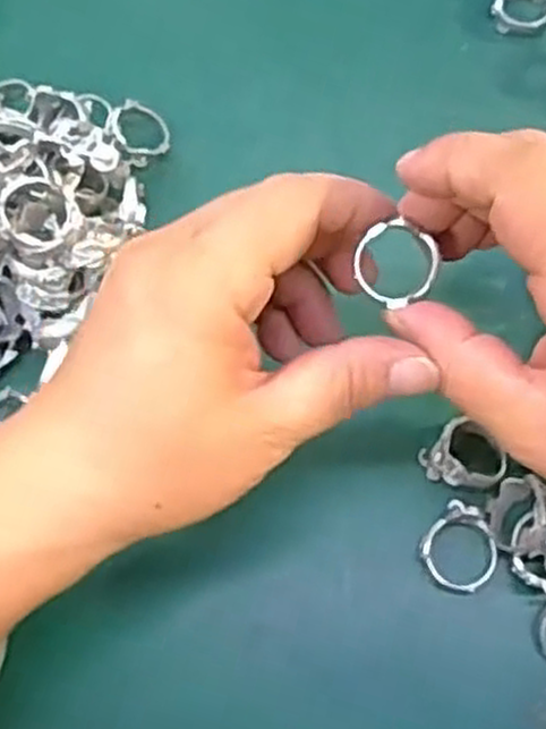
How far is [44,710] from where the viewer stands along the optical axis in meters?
0.303

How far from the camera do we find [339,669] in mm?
301

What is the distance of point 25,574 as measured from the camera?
0.232 metres

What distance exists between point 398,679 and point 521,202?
0.563ft

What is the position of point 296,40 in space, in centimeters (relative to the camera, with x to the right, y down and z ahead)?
(1.1, -14.6, 38.1)

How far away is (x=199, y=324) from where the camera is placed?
0.217 m

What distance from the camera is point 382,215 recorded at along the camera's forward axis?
24.8 centimetres

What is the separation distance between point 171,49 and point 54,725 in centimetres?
27.4

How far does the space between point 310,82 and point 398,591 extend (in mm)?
214

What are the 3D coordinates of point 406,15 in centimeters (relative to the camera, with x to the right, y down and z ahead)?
(6.0, -15.6, 37.6)

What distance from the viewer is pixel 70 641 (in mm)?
306

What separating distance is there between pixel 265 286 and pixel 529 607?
0.151 m

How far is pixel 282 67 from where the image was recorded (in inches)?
14.85

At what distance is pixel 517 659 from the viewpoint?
0.957 ft

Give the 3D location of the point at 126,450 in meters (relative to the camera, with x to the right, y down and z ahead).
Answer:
(-0.036, 0.021, 0.221)

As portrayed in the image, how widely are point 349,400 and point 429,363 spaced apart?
0.024 meters

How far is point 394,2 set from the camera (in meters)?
0.379
